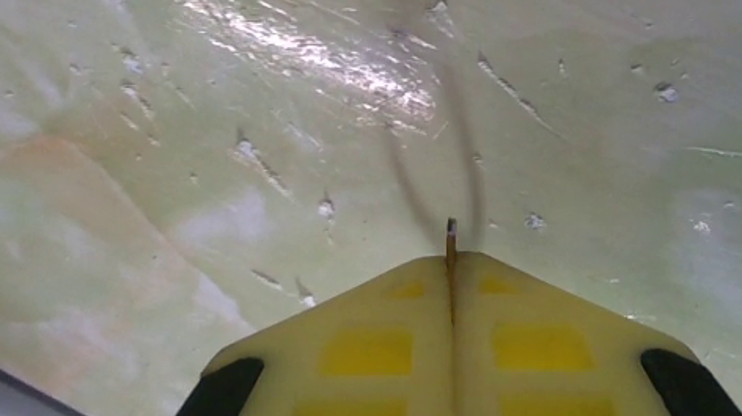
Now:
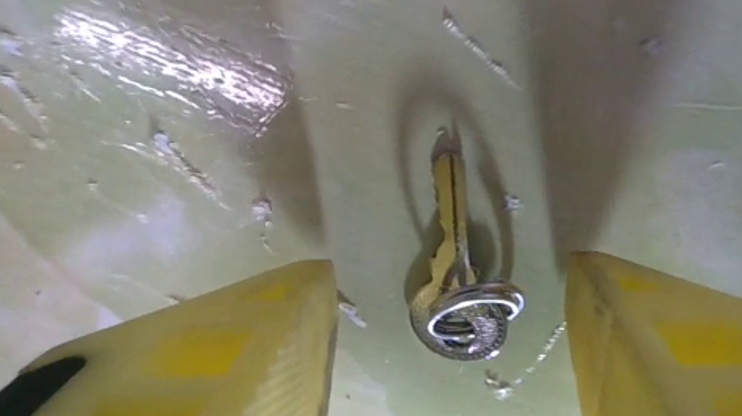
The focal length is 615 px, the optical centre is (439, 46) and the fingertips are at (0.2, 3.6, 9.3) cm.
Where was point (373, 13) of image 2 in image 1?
[418, 53]
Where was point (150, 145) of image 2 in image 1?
[237, 150]
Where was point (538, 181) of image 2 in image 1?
[560, 205]
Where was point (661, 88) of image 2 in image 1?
[676, 132]
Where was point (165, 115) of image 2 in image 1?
[249, 127]
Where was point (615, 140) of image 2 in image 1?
[632, 176]
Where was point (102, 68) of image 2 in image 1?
[201, 86]
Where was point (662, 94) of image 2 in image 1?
[678, 138]
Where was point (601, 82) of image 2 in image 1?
[620, 124]
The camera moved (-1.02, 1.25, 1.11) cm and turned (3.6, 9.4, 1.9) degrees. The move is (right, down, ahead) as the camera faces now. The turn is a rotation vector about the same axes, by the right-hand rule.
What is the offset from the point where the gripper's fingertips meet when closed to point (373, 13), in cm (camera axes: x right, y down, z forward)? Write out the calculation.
Match in image 1: (418, 53)
Lens distortion: small
Corrected for the turn = (418, 53) rotated by (-3.6, -9.4, -1.9) degrees = (316, 95)
Parallax in y = 95 - 13 = 82 px
Pixels from centre = 95 - 46 = 49 px
Depth = (focal length * move down - pixels from centre * move ahead) / parallax = (615 * 1.25 - 49 * 1.11) / 82 = (768.75 - 54.39) / 82 = 714.36 / 82 = 8.7 cm
Right of the camera = (x - centre x) * depth / focal length = (373 - 439) * 8.7 / 615 = -0.9 cm
Down from the camera = (y - centre y) * depth / focal length = (13 - 46) * 8.7 / 615 = -0.5 cm
Offset = (right, down, depth) - fingertips = (-0.9, -0.5, 8.7) - (0.2, 3.6, 9.3) = (-1.1, -4.1, -0.6) cm
Would the fingertips close on that exact spot? no
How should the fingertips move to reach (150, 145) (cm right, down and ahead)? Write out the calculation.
Match in image 1: (237, 150)
Lens distortion: small
Corrected for the turn = (237, 150) rotated by (-3.6, -9.4, -1.9) degrees = (119, 208)
Parallax in y = 208 - 145 = 63 px
Pixels from centre = 208 - 46 = 162 px
Depth = (focal length * move down - pixels from centre * move ahead) / parallax = (615 * 1.25 - 162 * 1.11) / 63 = (768.75 - 179.82) / 63 = 588.93 / 63 = 9.3 cm
Right of the camera = (x - centre x) * depth / focal length = (150 - 439) * 9.3 / 615 = -4.4 cm
Down from the camera = (y - centre y) * depth / focal length = (145 - 46) * 9.3 / 615 = 1.5 cm
Offset = (right, down, depth) - fingertips = (-4.4, 1.5, 9.3) - (0.2, 3.6, 9.3) = (-4.6, -2.1, 0.0) cm
Would the fingertips close on that exact spot? no
